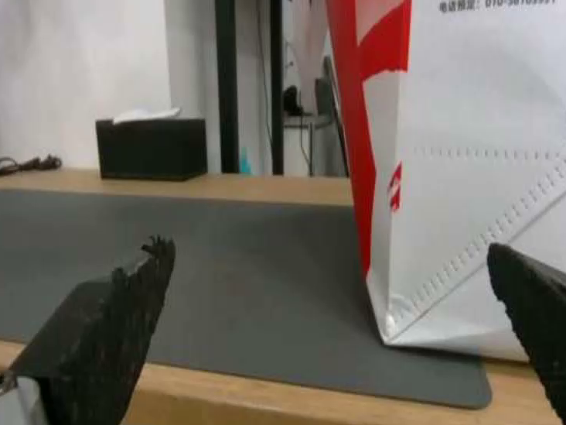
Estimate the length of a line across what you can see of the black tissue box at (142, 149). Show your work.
Actual span ≈ 22.5 cm
Edges: (98, 151), (205, 148)
Span in the image = √((205 − 98)² + (151 − 148)²) = 107 px
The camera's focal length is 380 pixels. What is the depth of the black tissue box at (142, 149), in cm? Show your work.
Depth = focal length × actual span ÷ span in the image = 380 × 22.5 ÷ 107 = 79.9 cm
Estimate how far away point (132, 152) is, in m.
0.79
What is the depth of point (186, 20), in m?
0.94
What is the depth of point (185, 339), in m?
0.28
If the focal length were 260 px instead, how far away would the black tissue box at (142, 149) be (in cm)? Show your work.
Depth = focal length × actual span ÷ span in the image = 260 × 22.5 ÷ 107 = 54.7 cm
